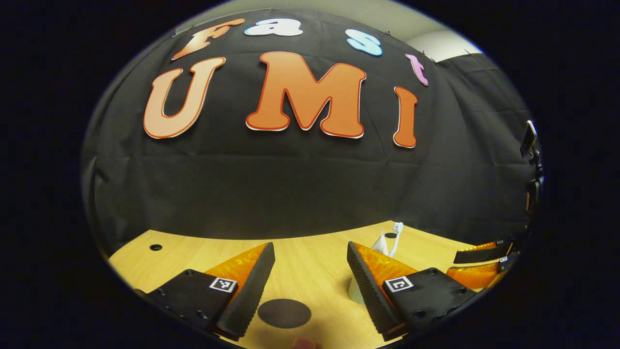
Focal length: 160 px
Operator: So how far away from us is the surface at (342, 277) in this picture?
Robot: 31 cm.
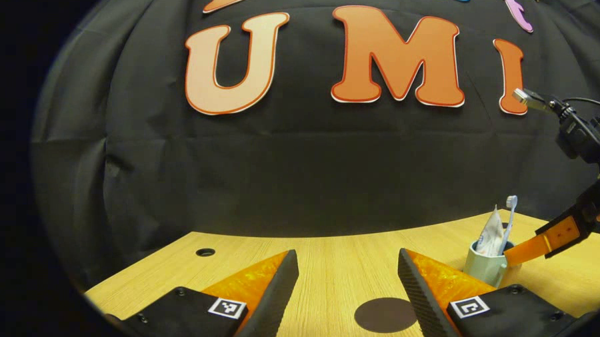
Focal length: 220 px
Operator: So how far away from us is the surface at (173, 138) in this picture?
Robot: 55 cm.
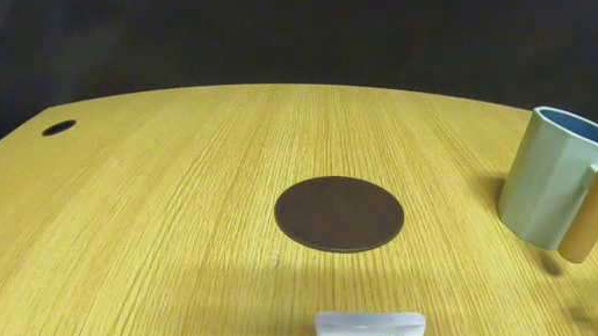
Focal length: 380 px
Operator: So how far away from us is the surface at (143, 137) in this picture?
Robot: 43 cm.
